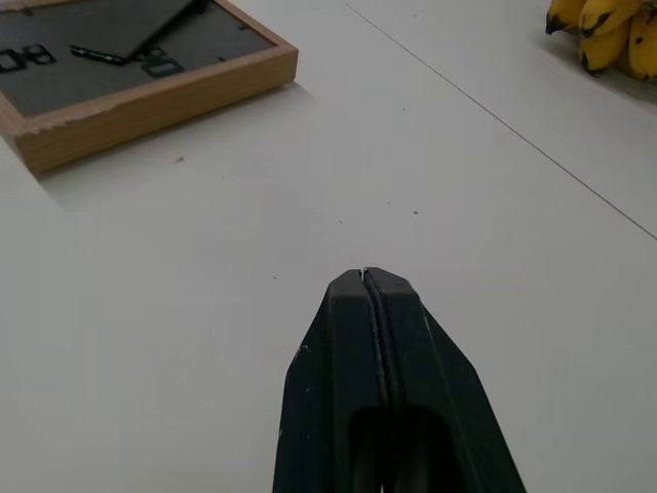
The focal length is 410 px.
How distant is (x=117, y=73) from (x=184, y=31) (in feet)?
0.195

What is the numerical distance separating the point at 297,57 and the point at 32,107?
152mm

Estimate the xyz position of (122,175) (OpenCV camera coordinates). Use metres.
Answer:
(-0.103, -0.037, 0.204)

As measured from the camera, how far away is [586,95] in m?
0.354

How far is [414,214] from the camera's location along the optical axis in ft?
0.733

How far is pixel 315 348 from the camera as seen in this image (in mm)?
69

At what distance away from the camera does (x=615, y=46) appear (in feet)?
1.162

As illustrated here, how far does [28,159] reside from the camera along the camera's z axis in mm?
184

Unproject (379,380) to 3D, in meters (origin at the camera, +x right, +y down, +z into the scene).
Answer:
(0.009, 0.020, 0.061)

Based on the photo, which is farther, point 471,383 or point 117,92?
point 117,92

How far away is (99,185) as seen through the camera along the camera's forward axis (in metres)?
0.197

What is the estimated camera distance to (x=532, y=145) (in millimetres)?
288

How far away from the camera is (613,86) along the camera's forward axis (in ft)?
1.231

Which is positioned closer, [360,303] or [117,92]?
[360,303]

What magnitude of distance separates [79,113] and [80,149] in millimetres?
18

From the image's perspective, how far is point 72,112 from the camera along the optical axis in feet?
0.622

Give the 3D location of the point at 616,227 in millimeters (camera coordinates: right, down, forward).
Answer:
(188, -12, 254)

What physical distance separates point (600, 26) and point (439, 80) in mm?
147

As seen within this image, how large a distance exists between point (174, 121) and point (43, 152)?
0.219ft

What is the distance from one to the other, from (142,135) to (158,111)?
1.6cm

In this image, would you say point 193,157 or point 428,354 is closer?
point 428,354

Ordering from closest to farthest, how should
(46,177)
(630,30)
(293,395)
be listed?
(293,395), (46,177), (630,30)

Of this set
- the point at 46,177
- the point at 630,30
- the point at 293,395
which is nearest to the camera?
the point at 293,395
